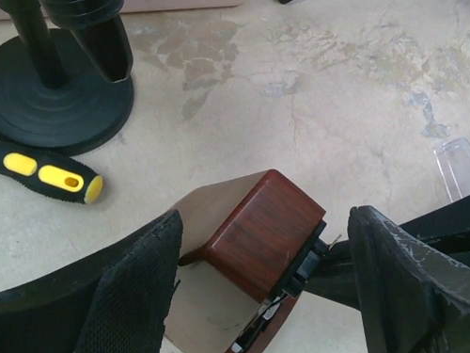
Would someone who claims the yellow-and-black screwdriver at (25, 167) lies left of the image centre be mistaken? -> No.
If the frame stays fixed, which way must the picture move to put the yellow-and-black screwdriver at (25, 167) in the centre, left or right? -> Right.
